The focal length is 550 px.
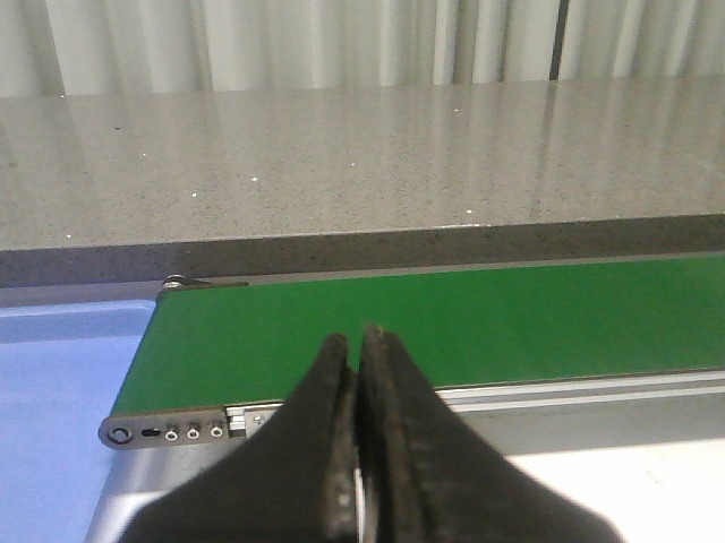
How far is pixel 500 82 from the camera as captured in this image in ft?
3.74

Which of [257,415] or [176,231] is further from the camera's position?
[176,231]

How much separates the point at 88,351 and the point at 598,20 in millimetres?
1076

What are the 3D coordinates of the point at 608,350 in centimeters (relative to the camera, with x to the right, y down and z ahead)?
(17.8, 7.5, 40.6)

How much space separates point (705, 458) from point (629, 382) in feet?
0.30

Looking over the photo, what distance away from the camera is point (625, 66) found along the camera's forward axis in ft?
3.75

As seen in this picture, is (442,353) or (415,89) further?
(415,89)

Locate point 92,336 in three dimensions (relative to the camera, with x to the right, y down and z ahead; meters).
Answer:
(-0.264, 0.088, 0.545)

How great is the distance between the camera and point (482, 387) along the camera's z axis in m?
0.38

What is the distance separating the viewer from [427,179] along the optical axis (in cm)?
65.1

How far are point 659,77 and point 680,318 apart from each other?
883 mm

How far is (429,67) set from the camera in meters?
1.12

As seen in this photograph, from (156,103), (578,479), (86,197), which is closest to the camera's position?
(578,479)

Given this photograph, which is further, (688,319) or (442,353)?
(688,319)

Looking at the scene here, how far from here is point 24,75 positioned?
1050 millimetres

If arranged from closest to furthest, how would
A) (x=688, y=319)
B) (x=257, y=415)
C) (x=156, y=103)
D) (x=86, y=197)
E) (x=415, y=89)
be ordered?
(x=257, y=415), (x=688, y=319), (x=86, y=197), (x=156, y=103), (x=415, y=89)

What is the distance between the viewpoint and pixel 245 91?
3.572 ft

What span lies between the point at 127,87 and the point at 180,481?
899mm

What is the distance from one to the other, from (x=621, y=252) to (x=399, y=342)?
20.46 inches

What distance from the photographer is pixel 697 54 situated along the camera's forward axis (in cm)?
116.1

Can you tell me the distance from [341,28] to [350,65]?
71 mm

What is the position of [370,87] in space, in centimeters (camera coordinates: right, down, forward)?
(1.5, -31.8, 111.3)

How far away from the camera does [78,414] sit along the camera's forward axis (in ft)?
1.50
